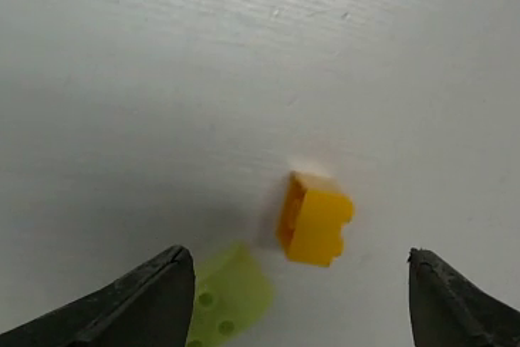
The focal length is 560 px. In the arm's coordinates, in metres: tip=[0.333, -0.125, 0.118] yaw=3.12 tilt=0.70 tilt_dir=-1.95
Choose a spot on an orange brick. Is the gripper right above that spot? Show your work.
Orange brick: pixel (313, 219)
Going straight down, the gripper lands at: (242, 183)
Gap right in the image: about 0.024 m
Gap up in the image: about -0.010 m
Image right, in the arm's axes = (cos(yaw), sin(yaw)) = (cos(3.12), sin(3.12)) = (-1.000, 0.022)
Image up, in the arm's axes = (-sin(yaw), cos(yaw)) = (-0.022, -1.000)
Move = gap right * image right + gap up * image up = 0.024 * (-1.000, 0.022) + (-0.010) * (-0.022, -1.000) = (-0.024, 0.011) m
Target = tip + move = (0.333, -0.125) + (-0.024, 0.011) = (0.309, -0.114) m
Distance to move = sqrt((-0.024)^2 + 0.011^2) = 0.026 m
Lined up (within 0.02 m)? 0.026 >= 0.02, so no
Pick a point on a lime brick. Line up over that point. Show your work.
Lime brick: pixel (213, 315)
Going straight down, the gripper lands at: (242, 183)
Gap right in the image: about -0.017 m
Gap up in the image: about -0.053 m
Image right, in the arm's axes = (cos(yaw), sin(yaw)) = (cos(3.12), sin(3.12)) = (-1.000, 0.022)
Image up, in the arm's axes = (-sin(yaw), cos(yaw)) = (-0.022, -1.000)
Move = gap right * image right + gap up * image up = -0.017 * (-1.000, 0.022) + (-0.053) * (-0.022, -1.000) = (0.018, 0.053) m
Target = tip + move = (0.333, -0.125) + (0.018, 0.053) = (0.351, -0.072) m
Distance to move = sqrt(0.018^2 + 0.053^2) = 0.056 m
Lined up before moving (within 0.02 m)? 0.056 >= 0.02, so no
